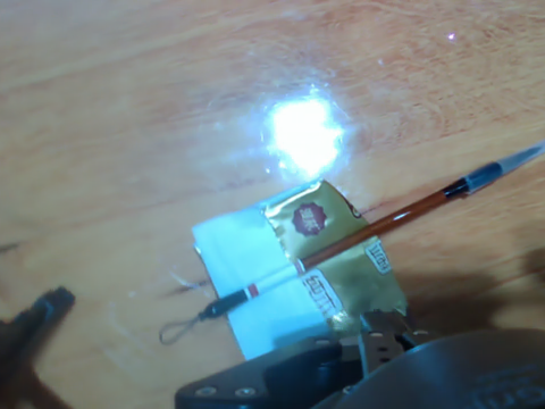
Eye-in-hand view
camera-nearest of the spot at pixel (110, 55) and the spot at pixel (334, 251) ... The spot at pixel (334, 251)
Euclidean the spot at pixel (512, 124)–the spot at pixel (334, 251) ... 14.9 cm
the spot at pixel (530, 283) camera range ... 32.7 cm
distance from camera to the spot at pixel (189, 307) ... 35.0 cm
the spot at pixel (218, 166) range from camera ... 34.8 cm
the spot at pixel (512, 124) depth estimate ... 32.9 cm
depth of the spot at pixel (208, 362) ... 34.9 cm
